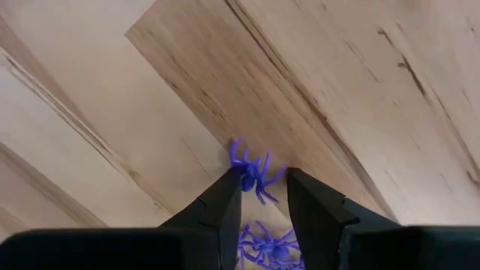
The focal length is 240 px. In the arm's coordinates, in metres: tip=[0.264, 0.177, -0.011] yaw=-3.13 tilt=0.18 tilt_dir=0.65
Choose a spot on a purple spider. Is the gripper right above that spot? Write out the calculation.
Purple spider: pixel (251, 172)
Where the gripper would land: (268, 176)
Error right in the picture: about -0.007 m
Error up in the picture: about 0.004 m
Picture right, in the arm's axes = (cos(yaw), sin(yaw)) = (cos(-3.13), sin(-3.13)) = (-1.000, -0.012)
Picture up, in the arm's axes = (-sin(yaw), cos(yaw)) = (0.012, -1.000)
Move = error right * picture right + error up * picture up = -0.007 * (-1.000, -0.012) + 0.004 * (0.012, -1.000) = (0.007, -0.004) m
Goal = tip + move = (0.264, 0.177) + (0.007, -0.004) = (0.271, 0.173) m
Length of the move = sqrt(0.007^2 + (-0.004)^2) = 0.008 m
Lined up (within 0.02 m)? 0.008 < 0.02, so yes
